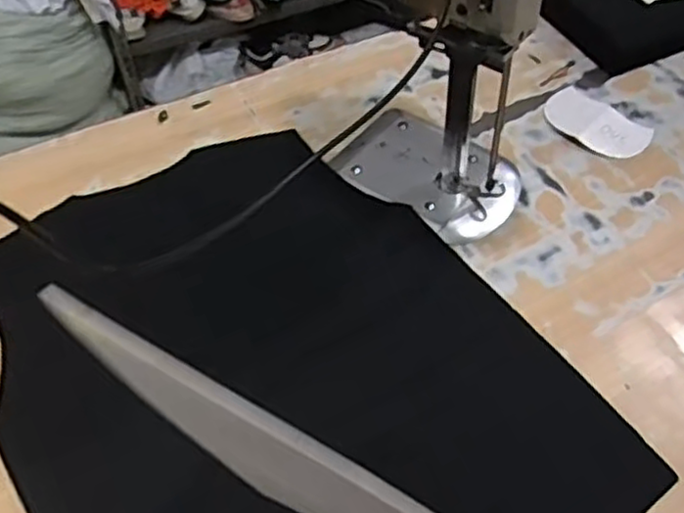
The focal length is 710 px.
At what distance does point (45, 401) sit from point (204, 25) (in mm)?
1519

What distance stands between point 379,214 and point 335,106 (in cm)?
22.3

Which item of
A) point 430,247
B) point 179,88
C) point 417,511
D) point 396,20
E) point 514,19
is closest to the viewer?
point 417,511

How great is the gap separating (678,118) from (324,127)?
1.787 feet

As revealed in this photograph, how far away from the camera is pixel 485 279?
876 mm

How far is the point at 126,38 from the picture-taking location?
197.6 centimetres

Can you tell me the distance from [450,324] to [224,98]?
0.497m

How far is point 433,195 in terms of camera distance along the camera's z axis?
3.150ft

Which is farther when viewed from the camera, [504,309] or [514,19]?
[504,309]

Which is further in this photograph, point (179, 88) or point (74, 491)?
point (179, 88)

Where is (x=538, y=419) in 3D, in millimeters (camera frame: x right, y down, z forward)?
(228, 189, 800)

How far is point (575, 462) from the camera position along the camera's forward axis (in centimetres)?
76.6

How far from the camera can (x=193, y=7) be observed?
2040 mm

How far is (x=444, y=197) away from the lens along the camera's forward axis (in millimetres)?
956

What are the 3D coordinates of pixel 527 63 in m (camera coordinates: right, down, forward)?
(0.308, -0.320, 1.142)

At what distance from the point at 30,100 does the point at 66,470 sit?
53.71 inches

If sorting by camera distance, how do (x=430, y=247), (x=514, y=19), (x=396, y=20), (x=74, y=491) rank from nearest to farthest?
(x=514, y=19) < (x=74, y=491) < (x=396, y=20) < (x=430, y=247)

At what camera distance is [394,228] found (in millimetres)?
925

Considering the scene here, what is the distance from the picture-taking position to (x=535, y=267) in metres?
0.886

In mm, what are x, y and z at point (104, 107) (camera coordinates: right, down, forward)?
(-611, -398, 2059)

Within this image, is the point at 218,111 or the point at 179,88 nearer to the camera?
the point at 218,111

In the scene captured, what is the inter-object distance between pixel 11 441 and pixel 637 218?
772mm

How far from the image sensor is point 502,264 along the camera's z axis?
891 mm
